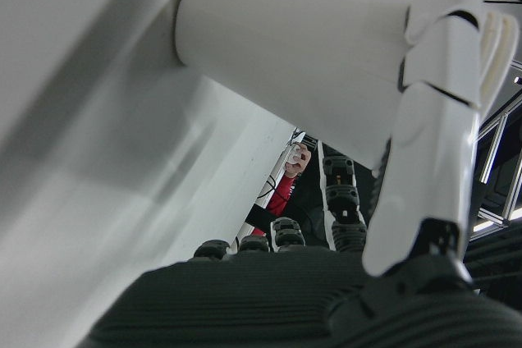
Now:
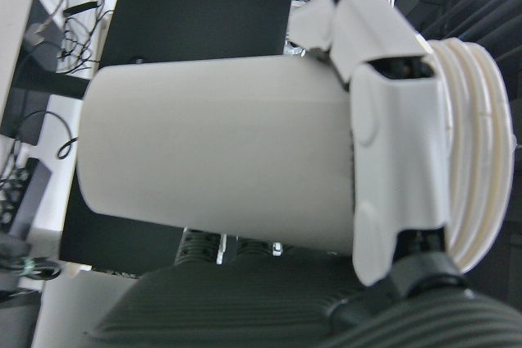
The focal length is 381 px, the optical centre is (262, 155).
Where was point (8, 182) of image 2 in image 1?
hidden
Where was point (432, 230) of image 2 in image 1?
on the gripper
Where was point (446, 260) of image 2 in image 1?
on the gripper
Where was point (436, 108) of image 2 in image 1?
moved
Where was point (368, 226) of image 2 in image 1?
moved
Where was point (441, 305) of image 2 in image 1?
on the gripper
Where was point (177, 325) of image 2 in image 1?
on the gripper
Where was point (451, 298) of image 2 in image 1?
on the gripper
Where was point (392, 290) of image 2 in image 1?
on the gripper
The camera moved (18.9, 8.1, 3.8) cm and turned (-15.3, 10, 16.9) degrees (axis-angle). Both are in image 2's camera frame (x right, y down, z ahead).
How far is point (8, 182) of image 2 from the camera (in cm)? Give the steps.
In image 1: hidden, so can't triangulate
Depth ~ 61.6 cm
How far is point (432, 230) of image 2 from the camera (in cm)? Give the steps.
In image 1: it moves with the camera, so can't triangulate
Depth ~ 7.5 cm
